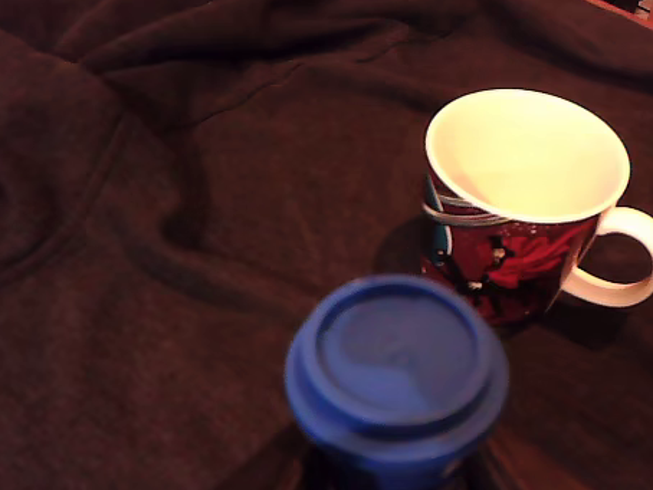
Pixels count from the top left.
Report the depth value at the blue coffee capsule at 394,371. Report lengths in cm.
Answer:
Approximately 8.9 cm.
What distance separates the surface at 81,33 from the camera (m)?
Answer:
About 0.429 m from the camera.
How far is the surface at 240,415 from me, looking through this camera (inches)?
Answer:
Around 10.6 in.
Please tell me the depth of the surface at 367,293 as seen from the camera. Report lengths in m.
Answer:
About 0.099 m from the camera.
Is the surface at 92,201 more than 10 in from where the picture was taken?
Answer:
yes
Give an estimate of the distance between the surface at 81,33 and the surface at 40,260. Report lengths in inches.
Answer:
I'd say 7.0 in.
